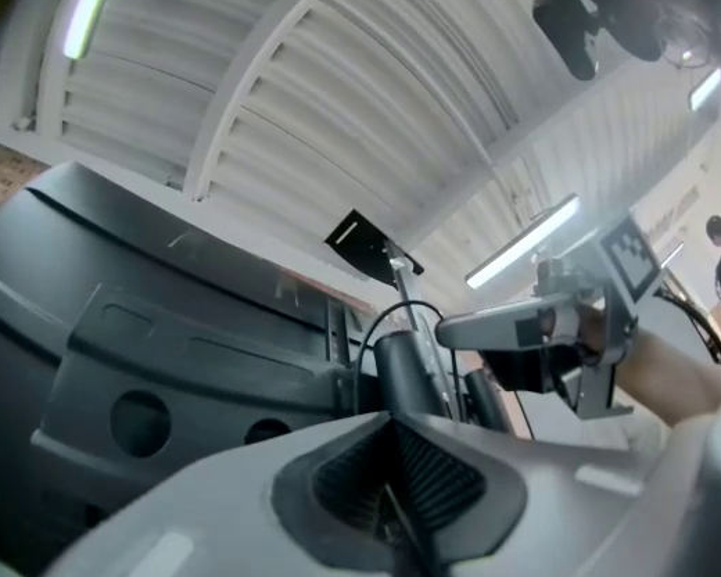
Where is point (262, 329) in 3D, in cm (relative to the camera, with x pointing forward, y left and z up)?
(22.4, 11.1, -4.4)

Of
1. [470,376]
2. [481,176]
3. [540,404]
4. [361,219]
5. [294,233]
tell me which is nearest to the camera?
[470,376]

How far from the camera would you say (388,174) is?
130.9 centimetres

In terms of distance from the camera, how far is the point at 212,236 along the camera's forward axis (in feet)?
0.975

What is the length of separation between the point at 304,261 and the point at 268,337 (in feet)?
4.163

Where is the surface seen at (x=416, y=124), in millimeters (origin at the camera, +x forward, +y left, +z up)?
(1099, -315, 1013)

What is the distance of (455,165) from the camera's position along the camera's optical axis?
1.278 metres

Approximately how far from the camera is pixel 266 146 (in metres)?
1.116

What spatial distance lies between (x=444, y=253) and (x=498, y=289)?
3.267 feet

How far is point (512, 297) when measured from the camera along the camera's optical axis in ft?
7.393

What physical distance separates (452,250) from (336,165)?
116.6cm

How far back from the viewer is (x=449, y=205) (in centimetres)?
131.5

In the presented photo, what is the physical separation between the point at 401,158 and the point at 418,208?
384 millimetres

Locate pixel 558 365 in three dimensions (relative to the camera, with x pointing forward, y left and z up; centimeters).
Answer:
(11.7, -15.5, -5.7)

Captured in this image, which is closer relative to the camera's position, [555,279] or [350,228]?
[555,279]

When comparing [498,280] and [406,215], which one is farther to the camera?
[498,280]

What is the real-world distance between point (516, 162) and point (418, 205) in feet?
2.696

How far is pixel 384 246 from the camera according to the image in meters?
0.451

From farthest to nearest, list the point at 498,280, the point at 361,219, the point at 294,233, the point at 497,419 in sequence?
the point at 498,280 → the point at 294,233 → the point at 361,219 → the point at 497,419

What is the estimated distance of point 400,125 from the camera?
1.106 metres

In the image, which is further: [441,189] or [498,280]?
[498,280]

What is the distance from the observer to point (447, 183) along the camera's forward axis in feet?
4.482

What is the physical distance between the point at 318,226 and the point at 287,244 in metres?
0.269
